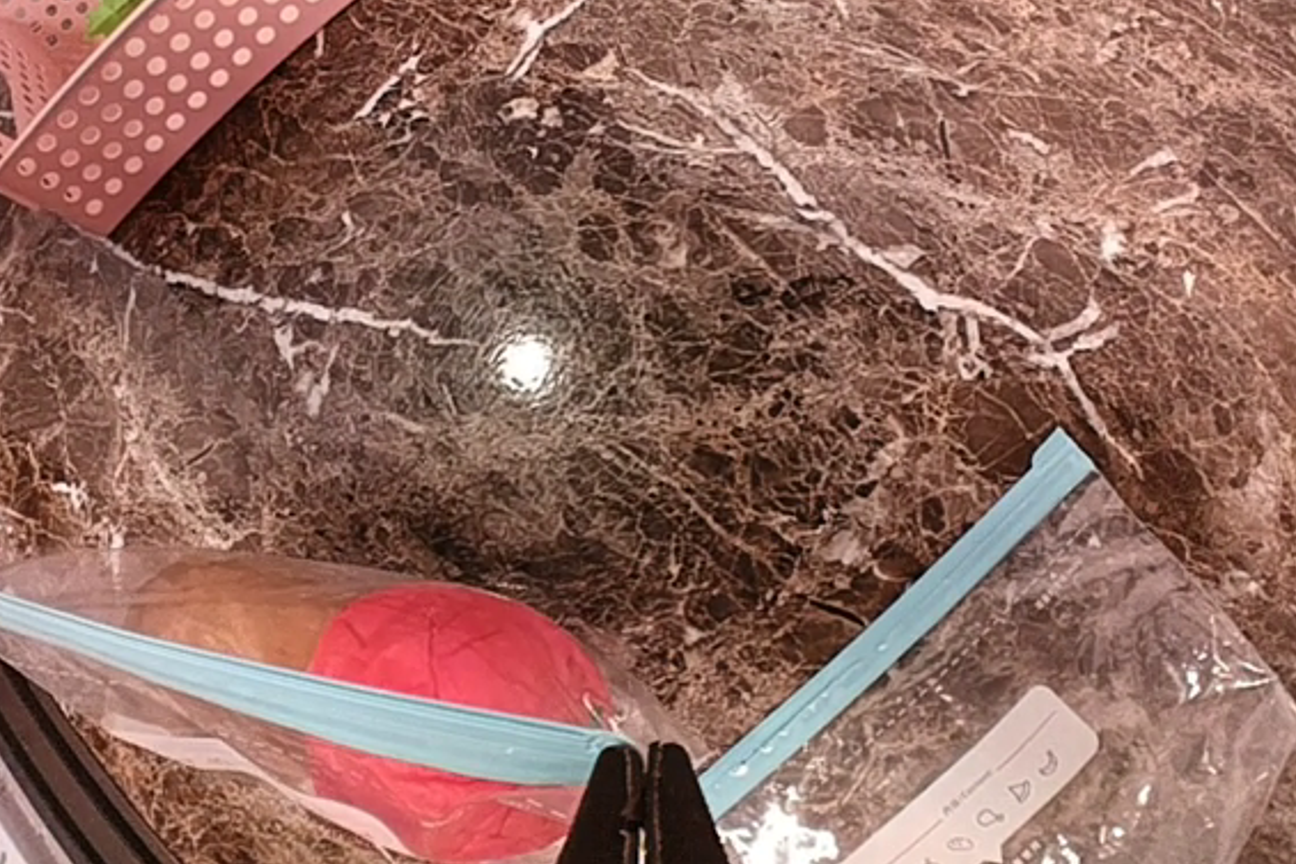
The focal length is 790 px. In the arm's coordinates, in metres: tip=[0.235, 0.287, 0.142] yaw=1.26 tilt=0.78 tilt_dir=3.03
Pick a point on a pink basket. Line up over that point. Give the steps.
Pink basket: pixel (79, 124)
Going straight down, the gripper lands at: (730, 692)
Gap right in the image: about -0.268 m
Gap up in the image: about 0.213 m
Image right, in the arm's axes = (cos(yaw), sin(yaw)) = (cos(1.26), sin(1.26)) = (0.306, 0.952)
Image up, in the arm's axes = (-sin(yaw), cos(yaw)) = (-0.952, 0.306)
Move = gap right * image right + gap up * image up = -0.268 * (0.306, 0.952) + 0.213 * (-0.952, 0.306) = (-0.285, -0.190) m
New position = tip + move = (0.235, 0.287) + (-0.285, -0.190) = (-0.050, 0.097) m
Length of the move = sqrt((-0.285)^2 + (-0.190)^2) = 0.343 m
Lined up before the move (within 0.02 m)? 0.343 >= 0.02, so no
